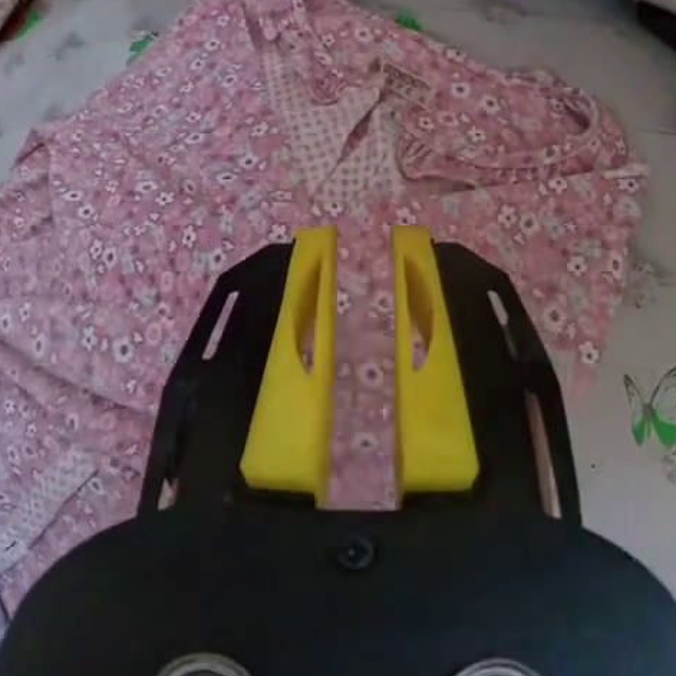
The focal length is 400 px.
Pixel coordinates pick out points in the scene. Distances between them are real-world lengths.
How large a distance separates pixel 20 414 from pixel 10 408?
1.2 centimetres

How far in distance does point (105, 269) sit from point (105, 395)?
77 millimetres

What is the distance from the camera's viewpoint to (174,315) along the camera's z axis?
216 mm

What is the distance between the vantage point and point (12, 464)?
22.1cm

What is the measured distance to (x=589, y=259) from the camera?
190 mm

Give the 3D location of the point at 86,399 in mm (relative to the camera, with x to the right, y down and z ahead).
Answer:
(-151, 44, 221)

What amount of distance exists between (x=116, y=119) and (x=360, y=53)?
0.620 ft

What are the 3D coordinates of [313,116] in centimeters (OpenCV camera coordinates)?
(-1.6, -13.8, 22.9)

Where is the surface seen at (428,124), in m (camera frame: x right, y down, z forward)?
(0.056, -0.129, 0.219)

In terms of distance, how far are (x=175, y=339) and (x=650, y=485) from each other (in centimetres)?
27.5

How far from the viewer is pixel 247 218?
0.714 feet

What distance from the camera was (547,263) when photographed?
0.640 ft

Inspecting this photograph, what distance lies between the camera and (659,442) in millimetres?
182

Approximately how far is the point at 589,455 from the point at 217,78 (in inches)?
13.21

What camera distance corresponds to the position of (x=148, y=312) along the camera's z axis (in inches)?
8.63

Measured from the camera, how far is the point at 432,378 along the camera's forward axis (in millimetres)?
77

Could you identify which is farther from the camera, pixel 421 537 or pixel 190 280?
pixel 190 280

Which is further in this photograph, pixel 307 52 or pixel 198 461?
pixel 307 52

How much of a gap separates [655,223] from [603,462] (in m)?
0.143

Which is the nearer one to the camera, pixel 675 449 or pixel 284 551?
pixel 284 551

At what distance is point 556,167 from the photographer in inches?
7.67
